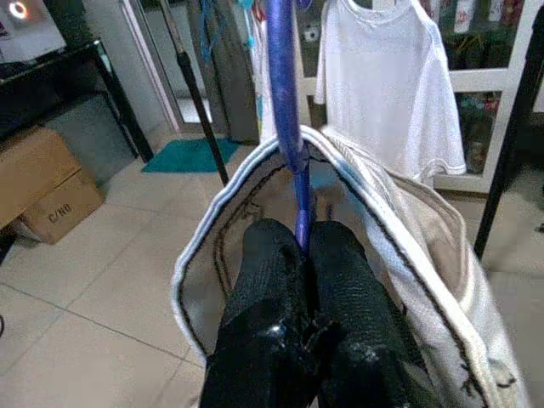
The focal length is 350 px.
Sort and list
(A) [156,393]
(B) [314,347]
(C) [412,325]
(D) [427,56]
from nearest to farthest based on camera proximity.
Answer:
(B) [314,347] → (C) [412,325] → (D) [427,56] → (A) [156,393]

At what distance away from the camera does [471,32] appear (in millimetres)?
900

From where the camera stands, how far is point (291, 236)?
88 mm

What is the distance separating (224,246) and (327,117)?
0.742m

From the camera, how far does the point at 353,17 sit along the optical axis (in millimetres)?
647

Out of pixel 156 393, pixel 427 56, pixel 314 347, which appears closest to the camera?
pixel 314 347

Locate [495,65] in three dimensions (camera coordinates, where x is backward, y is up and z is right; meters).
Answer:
(-0.896, 0.359, 0.593)

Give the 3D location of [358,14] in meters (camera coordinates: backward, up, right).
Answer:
(-0.632, 0.348, 0.161)

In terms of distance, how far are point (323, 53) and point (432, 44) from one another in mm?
290

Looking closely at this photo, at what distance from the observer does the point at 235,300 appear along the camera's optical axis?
0.065m

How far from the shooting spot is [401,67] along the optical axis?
58.5 cm

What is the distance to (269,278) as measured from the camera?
0.067 metres

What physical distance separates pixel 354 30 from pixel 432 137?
0.261 m

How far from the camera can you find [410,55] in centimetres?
55.7

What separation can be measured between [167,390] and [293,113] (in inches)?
39.92

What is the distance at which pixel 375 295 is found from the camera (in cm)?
6.5

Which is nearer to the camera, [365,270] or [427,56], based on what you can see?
[365,270]

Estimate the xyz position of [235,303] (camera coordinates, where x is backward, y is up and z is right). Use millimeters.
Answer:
(-65, -19, -7)

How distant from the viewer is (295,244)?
8.4cm

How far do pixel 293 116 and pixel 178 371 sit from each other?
101.6 centimetres

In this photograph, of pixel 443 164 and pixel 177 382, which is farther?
pixel 177 382

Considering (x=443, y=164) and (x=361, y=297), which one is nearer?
(x=361, y=297)
